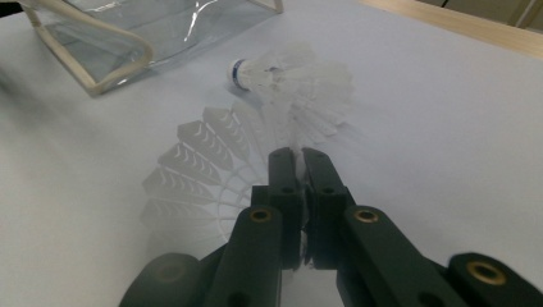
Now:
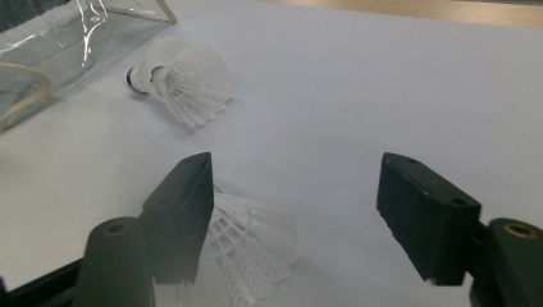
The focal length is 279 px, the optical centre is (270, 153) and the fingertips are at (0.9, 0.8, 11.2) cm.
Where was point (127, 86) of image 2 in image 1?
[230, 78]
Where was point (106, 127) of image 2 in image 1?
[201, 118]
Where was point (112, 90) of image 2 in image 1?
[209, 75]
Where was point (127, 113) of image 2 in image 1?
[224, 107]
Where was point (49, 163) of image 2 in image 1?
[139, 144]
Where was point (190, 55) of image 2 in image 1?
[314, 65]
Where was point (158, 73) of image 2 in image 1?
[273, 75]
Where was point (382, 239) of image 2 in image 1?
out of view
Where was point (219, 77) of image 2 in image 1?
[339, 96]
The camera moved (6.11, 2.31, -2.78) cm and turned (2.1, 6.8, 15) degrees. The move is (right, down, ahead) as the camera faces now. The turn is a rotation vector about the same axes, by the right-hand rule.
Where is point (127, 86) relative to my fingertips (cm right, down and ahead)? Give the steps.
Same point in image 1: (230, 78)
Lens distortion: small
Without the rotation = (230, 78) rotated by (-2.1, -6.8, -15) degrees = (179, 104)
Disparity in x = 179 - 127 = 52 px
Pixels from centre = 179 - 270 = -91 px
Depth = (focal length * move right - pixels from centre * move ahead) / disparity = (279 * 6.11 - (-91) * (-2.78)) / 52 = (1704.69 - 252.98) / 52 = 1451.71 / 52 = 27.9 cm
Right of the camera = (x - centre x) * depth / focal length = (127 - 270) * 27.9 / 279 = -14.3 cm
Down from the camera = (y - centre y) * depth / focal length = (86 - 153) * 27.9 / 279 = -6.7 cm
Offset = (right, down, depth) - fingertips = (-14.3, -6.7, 27.9) - (0.9, 0.8, 11.2) = (-15.2, -7.5, 16.7) cm
Is that point where the fingertips would close? no
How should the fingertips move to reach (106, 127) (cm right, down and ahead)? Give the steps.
Same point in image 1: (201, 118)
Lens distortion: small
Without the rotation = (201, 118) rotated by (-2.1, -6.8, -15) degrees = (160, 151)
Disparity in x = 160 - 106 = 54 px
Pixels from centre = 160 - 270 = -110 px
Depth = (focal length * move right - pixels from centre * move ahead) / disparity = (279 * 6.11 - (-110) * (-2.78)) / 54 = (1704.69 - 305.8) / 54 = 1398.89 / 54 = 25.9 cm
Right of the camera = (x - centre x) * depth / focal length = (106 - 270) * 25.9 / 279 = -15.2 cm
Down from the camera = (y - centre y) * depth / focal length = (127 - 153) * 25.9 / 279 = -2.4 cm
Offset = (right, down, depth) - fingertips = (-15.2, -2.4, 25.9) - (0.9, 0.8, 11.2) = (-16.1, -3.2, 14.7) cm
Is that point where the fingertips would close? no
